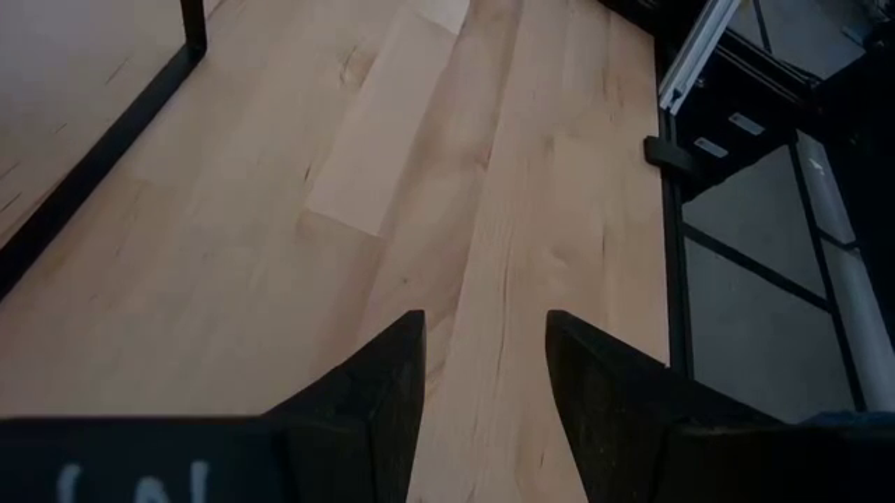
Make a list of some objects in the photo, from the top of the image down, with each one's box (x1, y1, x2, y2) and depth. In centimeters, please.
1. black metal frame: [0, 0, 208, 302], 17.6 cm
2. black metal frame: [601, 0, 866, 411], 50.4 cm
3. black metal frame: [600, 0, 895, 347], 50.8 cm
4. black plastic bracket: [643, 136, 713, 200], 37.2 cm

